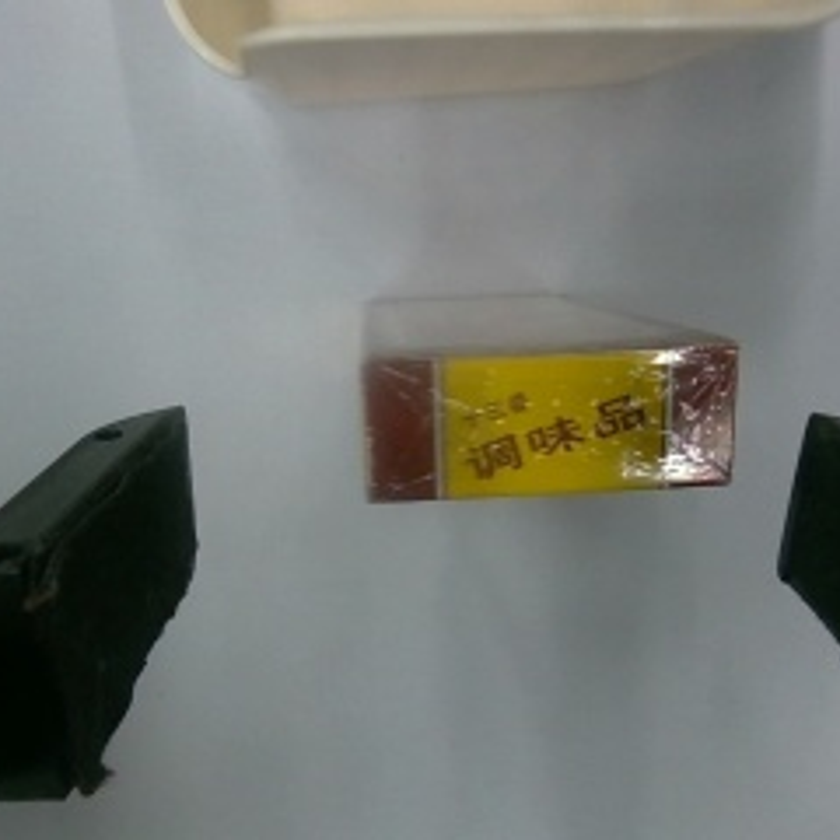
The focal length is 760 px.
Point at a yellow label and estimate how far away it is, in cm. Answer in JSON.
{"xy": [554, 418], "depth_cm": 11.9}
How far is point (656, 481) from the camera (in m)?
0.12
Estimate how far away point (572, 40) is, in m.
0.15
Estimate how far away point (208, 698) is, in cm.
25.8
